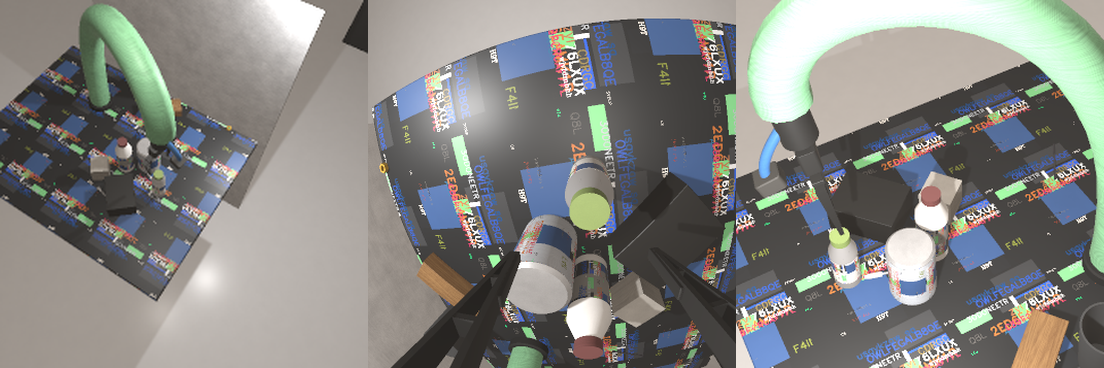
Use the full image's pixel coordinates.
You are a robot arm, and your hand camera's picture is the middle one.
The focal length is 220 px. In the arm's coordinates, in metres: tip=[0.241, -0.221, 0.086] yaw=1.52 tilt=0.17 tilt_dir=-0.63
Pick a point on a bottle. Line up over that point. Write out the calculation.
Bottle: at (589, 199)
Where the gripper would land: (586, 214)
Gap right in the picture ≈ 0.001 m
Gap up in the picture ≈ 0.011 m
Picture right, in the arm's axes = (cos(yaw), sin(yaw)) = (cos(1.52), sin(1.52)) = (0.051, 0.999)
Picture up, in the arm's axes = (-sin(yaw), cos(yaw)) = (-0.999, 0.051)
Move = gap right × picture right + gap up × picture up = 0.001 × (0.051, 0.999) + 0.011 × (-0.999, 0.051) = (-0.011, 0.002) m
Target = tip + move = (0.241, -0.221) + (-0.011, 0.002) = (0.230, -0.219) m
Length of the move = √((-0.011)² + 0.002²) = 0.011 m
Lined up already (within 0.02 m)? 0.011 < 0.02, so yes
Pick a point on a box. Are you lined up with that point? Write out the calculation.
Box: at (665, 229)
Where the gripper would land: (586, 214)
Gap right in the picture ≈ 0.088 m
Gap up in the picture ≈ -0.047 m
Picture right, in the arm's axes = (cos(yaw), sin(yaw)) = (cos(1.52), sin(1.52)) = (0.051, 0.999)
Picture up, in the arm's axes = (-sin(yaw), cos(yaw)) = (-0.999, 0.051)
Move = gap right × picture right + gap up × picture up = 0.088 × (0.051, 0.999) + (-0.047) × (-0.999, 0.051) = (0.051, 0.086) m
Target = tip + move = (0.241, -0.221) + (0.051, 0.086) = (0.292, -0.135) m
Length of the move = √(0.051² + 0.086²) = 0.100 m
Lined up (within 0.02 m)? 0.100 ≥ 0.02, so no
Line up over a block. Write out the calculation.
Block: at (635, 300)
Where the gripper would land: (586, 214)
Gap right in the picture ≈ 0.070 m
Gap up in the picture ≈ -0.158 m
Picture right, in the arm's axes = (cos(yaw), sin(yaw)) = (cos(1.52), sin(1.52)) = (0.051, 0.999)
Picture up, in the arm's axes = (-sin(yaw), cos(yaw)) = (-0.999, 0.051)
Move = gap right × picture right + gap up × picture up = 0.070 × (0.051, 0.999) + (-0.158) × (-0.999, 0.051) = (0.161, 0.062) m
Target = tip + move = (0.241, -0.221) + (0.161, 0.062) = (0.402, -0.159) m
Length of the move = √(0.161² + 0.062²) = 0.173 m
Lined up already (within 0.02 m)? 0.173 ≥ 0.02, so no
